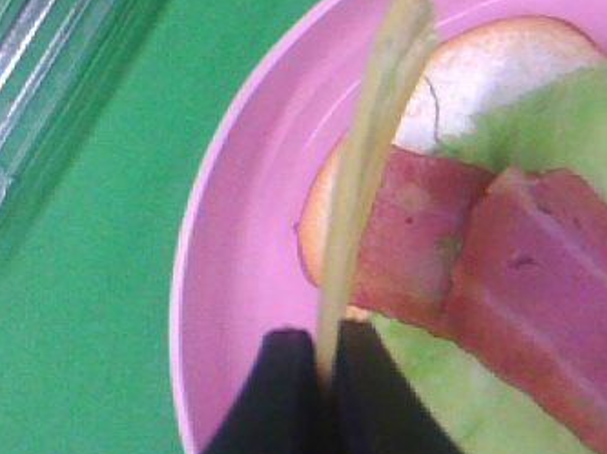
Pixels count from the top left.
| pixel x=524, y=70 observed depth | 22.8 cm. |
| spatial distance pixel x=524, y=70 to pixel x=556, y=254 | 4.7 cm. |
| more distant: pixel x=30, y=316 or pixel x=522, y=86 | Pixel x=30, y=316. |
